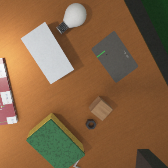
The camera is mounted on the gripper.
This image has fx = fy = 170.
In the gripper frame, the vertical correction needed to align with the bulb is 12.6 centimetres up.
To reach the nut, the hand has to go right.
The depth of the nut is 37.2 centimetres.
